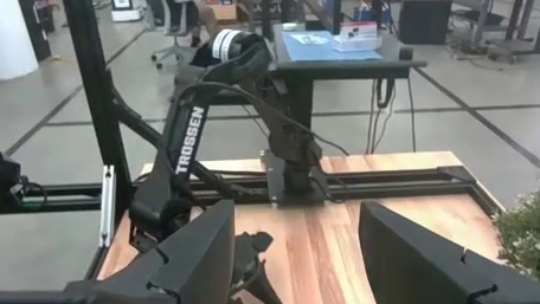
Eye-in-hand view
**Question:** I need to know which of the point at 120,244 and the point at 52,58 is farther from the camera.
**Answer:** Looking at the point at 120,244 and the point at 52,58, the one further back is the point at 52,58.

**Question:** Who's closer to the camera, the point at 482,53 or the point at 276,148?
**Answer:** Of the point at 482,53 and the point at 276,148, the shallower in depth is the point at 276,148.

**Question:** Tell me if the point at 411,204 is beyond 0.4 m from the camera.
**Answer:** Yes

